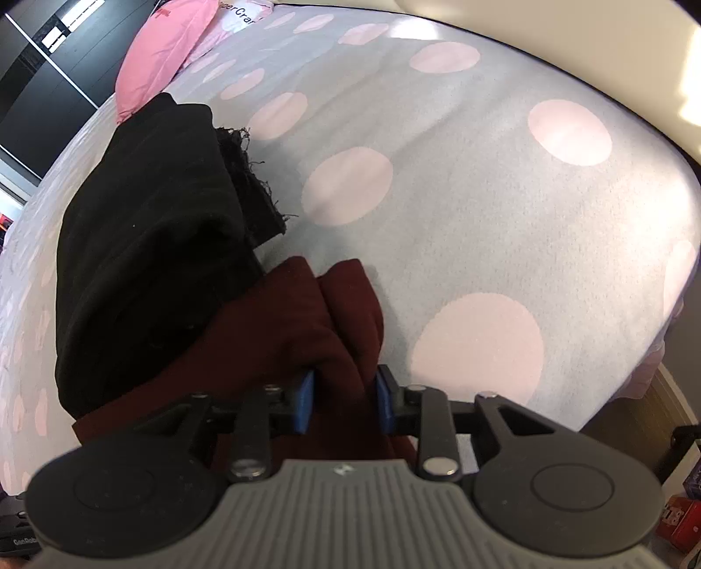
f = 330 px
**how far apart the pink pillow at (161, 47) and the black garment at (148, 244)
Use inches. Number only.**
28.1

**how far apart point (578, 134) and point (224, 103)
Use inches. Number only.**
16.1

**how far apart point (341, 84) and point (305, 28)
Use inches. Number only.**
10.7

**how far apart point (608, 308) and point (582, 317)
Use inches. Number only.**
0.7

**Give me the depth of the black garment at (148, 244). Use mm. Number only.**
129

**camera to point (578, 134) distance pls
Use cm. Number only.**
17.2

